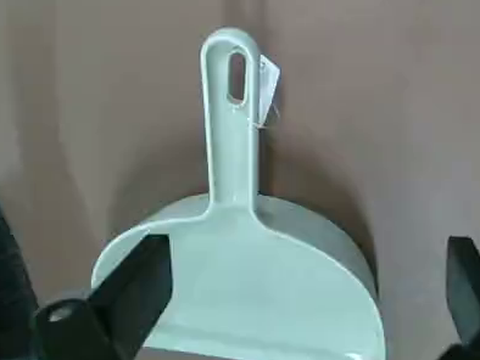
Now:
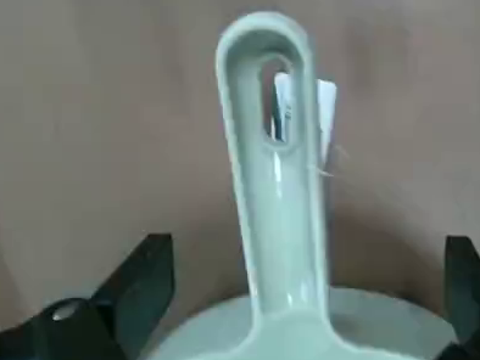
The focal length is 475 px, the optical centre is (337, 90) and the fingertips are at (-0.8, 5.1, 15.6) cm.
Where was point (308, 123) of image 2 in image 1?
[250, 98]
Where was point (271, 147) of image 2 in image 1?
[230, 105]
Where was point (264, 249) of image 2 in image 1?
[221, 163]
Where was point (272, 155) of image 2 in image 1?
[231, 109]
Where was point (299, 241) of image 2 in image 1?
[241, 162]
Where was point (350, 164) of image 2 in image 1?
[288, 121]
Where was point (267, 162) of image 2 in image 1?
[227, 113]
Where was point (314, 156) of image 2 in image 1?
[253, 116]
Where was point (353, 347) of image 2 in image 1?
[270, 230]
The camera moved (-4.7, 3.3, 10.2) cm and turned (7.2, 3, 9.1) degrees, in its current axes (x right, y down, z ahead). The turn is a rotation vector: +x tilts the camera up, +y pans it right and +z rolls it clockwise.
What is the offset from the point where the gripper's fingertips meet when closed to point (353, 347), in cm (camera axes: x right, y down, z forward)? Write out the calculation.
In image 1: (270, 230)
Lens distortion: small
With the camera's turn undone = (270, 230) rotated by (-7.2, -3, -9.1) degrees = (270, 311)
Parallax in x = 270 - 353 = -83 px
Pixels from centre = 270 - 337 = -67 px
Depth = (focal length · move right - pixels from centre · move ahead) / parallax = (475 · (-4.7) - (-67) · 10.2) / (-83) = (-2232.5 - (-683.4)) / (-83) = -1549.1 / (-83) = 18.7 cm
Right of the camera = (x - centre x) · depth / focal length = (353 - 337) · 18.7 / 475 = 0.6 cm
Down from the camera = (y - centre y) · depth / focal length = (347 - 90) · 18.7 / 475 = 10.1 cm
Offset = (right, down, depth) - fingertips = (0.6, 10.1, 18.7) - (-0.8, 5.1, 15.6) = (1.4, 5.0, 3.1) cm
Would closing now pinch that exact spot? no
